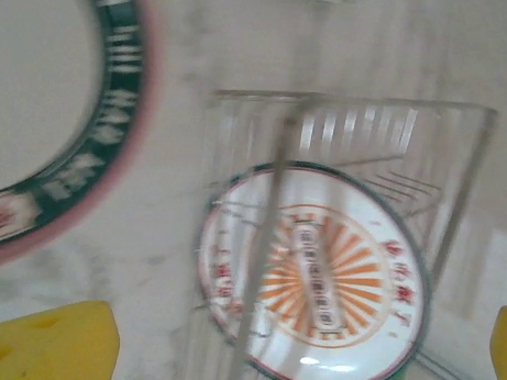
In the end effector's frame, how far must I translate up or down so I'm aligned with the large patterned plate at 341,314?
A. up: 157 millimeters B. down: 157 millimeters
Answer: B.
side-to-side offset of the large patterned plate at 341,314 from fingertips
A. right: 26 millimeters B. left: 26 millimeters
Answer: A.
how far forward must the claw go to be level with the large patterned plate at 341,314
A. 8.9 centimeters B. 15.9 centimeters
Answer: B.
